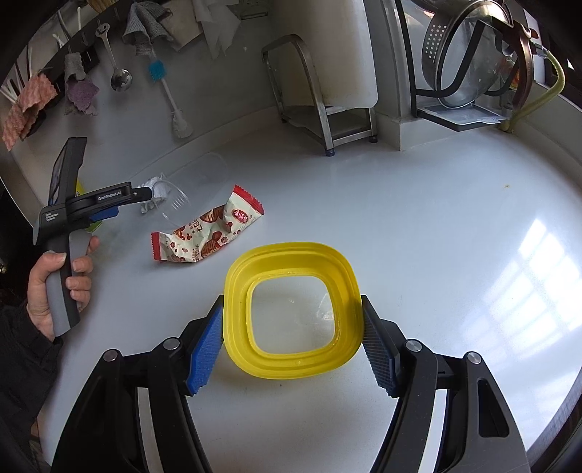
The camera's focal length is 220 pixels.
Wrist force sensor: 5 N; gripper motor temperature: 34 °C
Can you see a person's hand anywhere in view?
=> Yes, at the left edge.
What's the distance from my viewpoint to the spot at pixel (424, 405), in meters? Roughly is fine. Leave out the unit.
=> 0.04
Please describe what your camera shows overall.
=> Your gripper is over a glossy pale countertop, with a yellow ring-shaped object between its jaws. A red-and-white wrapper lies further back, and a hand on the left holds a black and grey device. Utensils and cloths hang along the wall, and there are racks at the back.
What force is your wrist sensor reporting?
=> My wrist force sensor is reporting 5 N.
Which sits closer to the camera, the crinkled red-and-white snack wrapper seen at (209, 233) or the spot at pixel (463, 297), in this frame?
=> spot at pixel (463, 297)
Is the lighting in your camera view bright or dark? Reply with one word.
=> Bright
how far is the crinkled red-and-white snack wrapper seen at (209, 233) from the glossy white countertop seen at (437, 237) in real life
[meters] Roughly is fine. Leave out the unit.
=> 0.20
